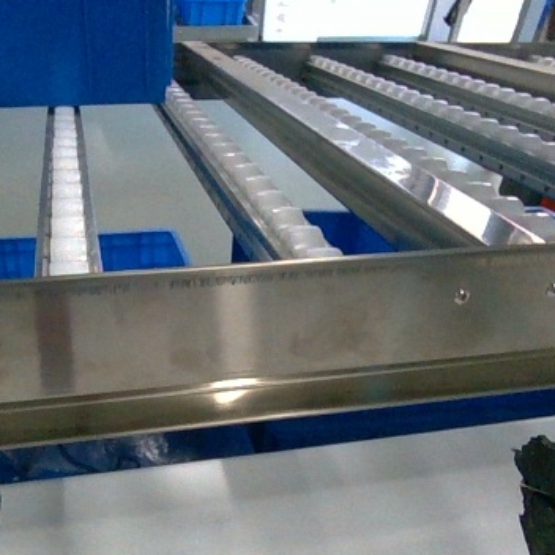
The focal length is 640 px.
### how much left or right till im lined up with the steel shelf rail seen at (x=155, y=344)
Report lengths in cm. Number only. Positive means right.
-2.8

### What forward advance puts the fingertips level with the steel shelf rail seen at (x=155, y=344) in cm? Number only.
19.0

